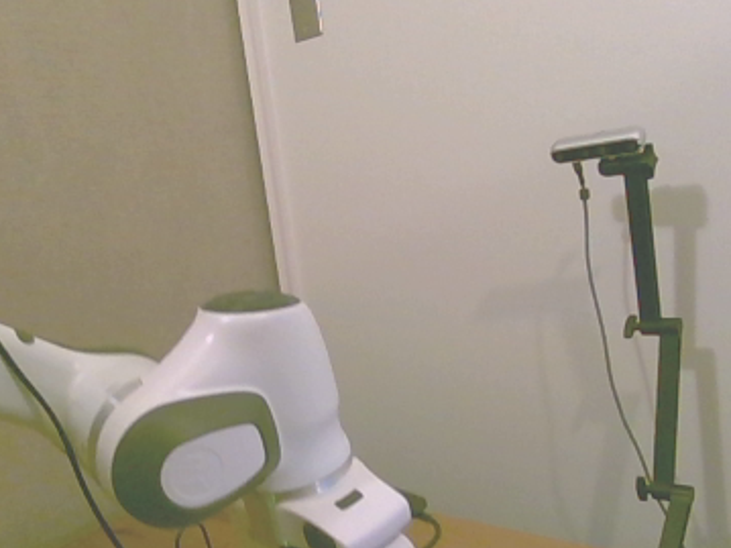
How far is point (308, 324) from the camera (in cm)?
53.5
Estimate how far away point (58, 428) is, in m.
0.57
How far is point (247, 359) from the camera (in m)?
0.51
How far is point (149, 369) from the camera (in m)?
0.51
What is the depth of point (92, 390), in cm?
53.2
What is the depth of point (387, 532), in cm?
55.7
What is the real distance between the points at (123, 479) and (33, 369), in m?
0.12
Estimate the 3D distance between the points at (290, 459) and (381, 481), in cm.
6.9
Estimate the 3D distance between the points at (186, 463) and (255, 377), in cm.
7.1
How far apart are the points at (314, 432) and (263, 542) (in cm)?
14.6
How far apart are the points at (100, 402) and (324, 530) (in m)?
0.17
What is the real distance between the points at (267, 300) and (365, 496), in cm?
15.2
